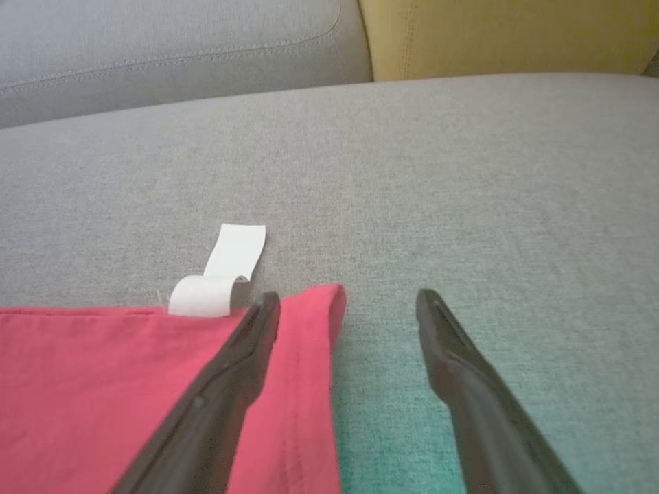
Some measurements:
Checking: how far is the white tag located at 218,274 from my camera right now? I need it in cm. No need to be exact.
Its depth is about 16 centimetres.
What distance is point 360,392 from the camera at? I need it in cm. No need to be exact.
I'd say 13 centimetres.
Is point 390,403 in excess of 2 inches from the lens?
yes
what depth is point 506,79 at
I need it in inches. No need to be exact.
I'd say 11 inches.
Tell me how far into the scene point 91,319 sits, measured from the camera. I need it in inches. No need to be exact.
Maybe 6 inches.
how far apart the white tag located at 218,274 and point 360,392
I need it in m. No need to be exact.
The distance is about 0.09 metres.
